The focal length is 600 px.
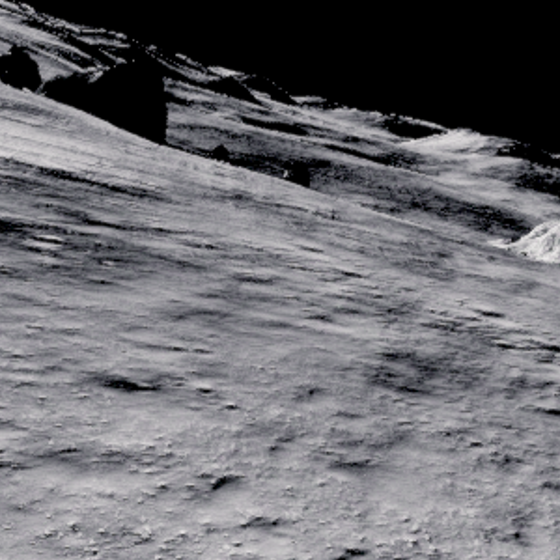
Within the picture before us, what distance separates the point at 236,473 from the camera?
8631mm

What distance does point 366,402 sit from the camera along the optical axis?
39.7ft

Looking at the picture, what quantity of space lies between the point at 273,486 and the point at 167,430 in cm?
205

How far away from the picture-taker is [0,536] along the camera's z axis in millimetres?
6639

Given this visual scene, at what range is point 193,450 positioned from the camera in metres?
9.05

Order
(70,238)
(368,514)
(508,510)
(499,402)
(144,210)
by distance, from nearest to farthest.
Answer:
(368,514) → (508,510) → (499,402) → (70,238) → (144,210)

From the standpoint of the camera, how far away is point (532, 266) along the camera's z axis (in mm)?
35753

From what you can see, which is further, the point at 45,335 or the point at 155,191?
the point at 155,191

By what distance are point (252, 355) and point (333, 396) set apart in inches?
86.4

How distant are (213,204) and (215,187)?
483 cm

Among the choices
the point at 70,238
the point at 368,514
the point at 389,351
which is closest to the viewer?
the point at 368,514

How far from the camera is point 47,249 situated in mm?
17413

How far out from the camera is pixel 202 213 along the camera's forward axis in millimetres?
27062

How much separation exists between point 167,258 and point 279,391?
854 centimetres

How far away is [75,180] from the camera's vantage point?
27.2 meters

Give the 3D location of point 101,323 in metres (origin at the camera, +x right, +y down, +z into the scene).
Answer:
(-3.61, 1.03, 13.28)

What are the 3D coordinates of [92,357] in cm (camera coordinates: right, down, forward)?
(-336, 152, 1162)

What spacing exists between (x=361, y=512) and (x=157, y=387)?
14.8 ft

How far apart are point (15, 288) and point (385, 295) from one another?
11.6 metres

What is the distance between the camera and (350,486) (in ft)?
28.9

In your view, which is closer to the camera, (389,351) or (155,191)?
(389,351)

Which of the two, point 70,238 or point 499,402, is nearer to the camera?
point 499,402

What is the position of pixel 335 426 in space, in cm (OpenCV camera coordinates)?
(101, 271, 1074)
